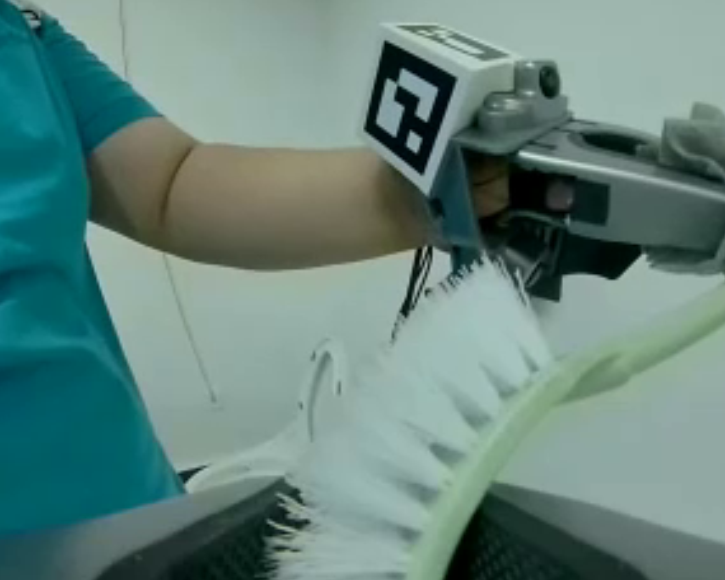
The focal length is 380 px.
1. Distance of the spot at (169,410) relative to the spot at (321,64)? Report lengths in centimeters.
About 167.6cm apart.
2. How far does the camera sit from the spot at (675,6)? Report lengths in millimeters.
Approximately 415mm.
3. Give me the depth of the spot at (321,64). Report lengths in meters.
I'd estimate 1.599m.
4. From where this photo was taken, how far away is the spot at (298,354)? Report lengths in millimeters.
1735mm.
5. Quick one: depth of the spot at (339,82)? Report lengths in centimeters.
152.1cm.
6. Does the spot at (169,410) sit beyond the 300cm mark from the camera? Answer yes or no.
No
